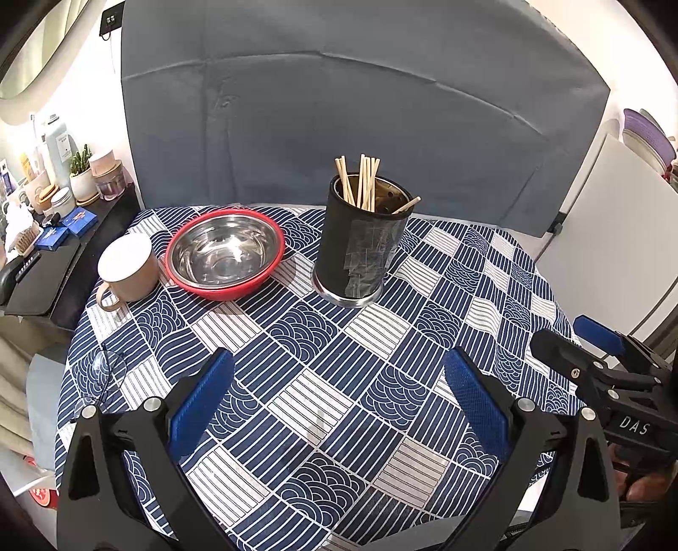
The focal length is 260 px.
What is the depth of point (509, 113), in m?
0.38
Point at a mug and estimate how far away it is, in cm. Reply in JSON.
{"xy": [128, 265], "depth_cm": 27.7}
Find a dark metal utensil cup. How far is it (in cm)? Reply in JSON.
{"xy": [359, 242], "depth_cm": 29.9}
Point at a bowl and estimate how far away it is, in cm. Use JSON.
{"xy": [227, 251], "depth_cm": 38.8}
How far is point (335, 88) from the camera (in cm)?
35.3
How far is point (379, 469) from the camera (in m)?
0.23
